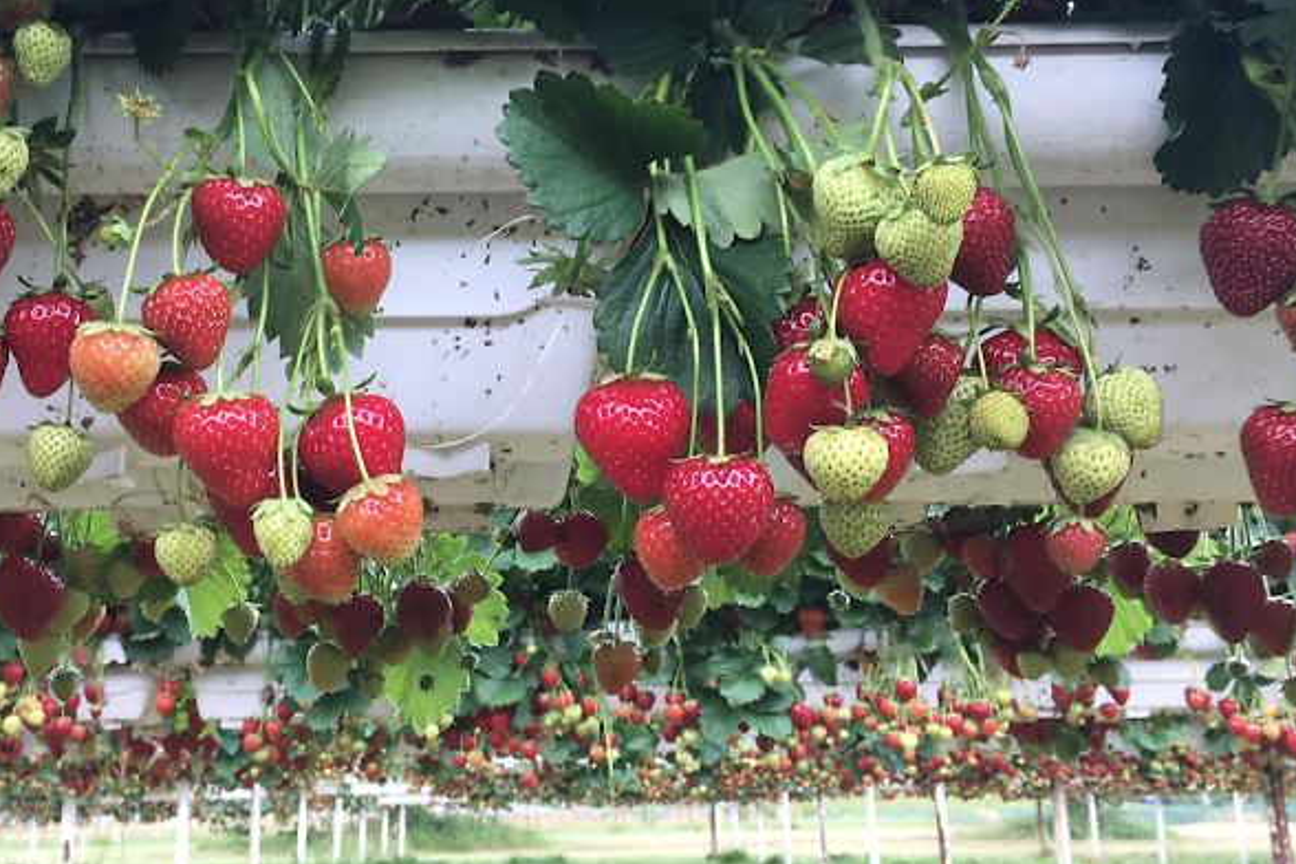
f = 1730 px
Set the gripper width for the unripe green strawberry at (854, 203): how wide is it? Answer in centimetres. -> 2.9cm or so.
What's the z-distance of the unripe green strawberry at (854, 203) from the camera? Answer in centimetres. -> Looks like 58.8cm.
